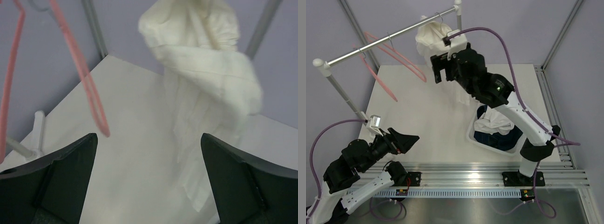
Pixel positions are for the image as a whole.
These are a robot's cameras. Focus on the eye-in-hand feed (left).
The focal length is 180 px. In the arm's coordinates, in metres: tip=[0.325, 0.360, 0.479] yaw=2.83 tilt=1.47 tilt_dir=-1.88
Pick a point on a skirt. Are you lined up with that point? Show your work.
Skirt: pixel (209, 60)
Spot straight below the gripper: (157, 209)
Offset right in the picture ≈ 0.080 m
Offset up in the picture ≈ 0.126 m
Picture right, in the arm's axes = (cos(yaw), sin(yaw)) = (cos(2.83), sin(2.83)) = (-0.952, 0.307)
Picture up, in the arm's axes = (-sin(yaw), cos(yaw)) = (-0.307, -0.952)
Move = offset right × picture right + offset up × picture up = 0.080 × (-0.952, 0.307) + 0.126 × (-0.307, -0.952) = (-0.115, -0.095) m
Target = tip + move = (0.325, 0.360) + (-0.115, -0.095) = (0.210, 0.265) m
Length of the move = √((-0.115)² + (-0.095)²) = 0.149 m
Lined up (within 0.02 m)? 0.149 ≥ 0.02, so no
